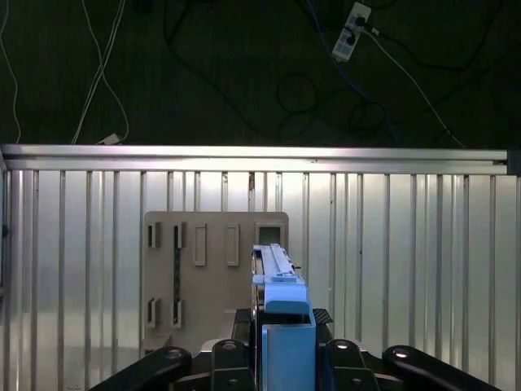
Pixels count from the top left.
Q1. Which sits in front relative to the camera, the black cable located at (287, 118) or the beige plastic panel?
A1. The beige plastic panel.

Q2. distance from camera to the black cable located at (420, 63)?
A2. Roughly 131.7 cm.

